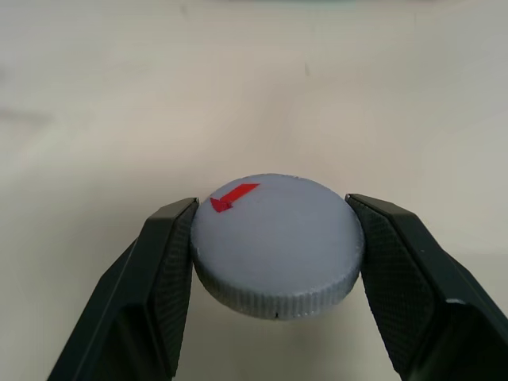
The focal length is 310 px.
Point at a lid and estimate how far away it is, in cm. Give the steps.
Position in the image: (277, 245)
Opposite edges: (192, 246), (363, 246)
Apparent span = 363 - 192 = 171 px
True span ~ 4.4 cm
Depth = focal length * true span / apparent span = 310 * 4.4 / 171 = 8.0 cm
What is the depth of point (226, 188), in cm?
9.6
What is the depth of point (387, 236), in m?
0.073
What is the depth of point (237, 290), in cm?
7.1
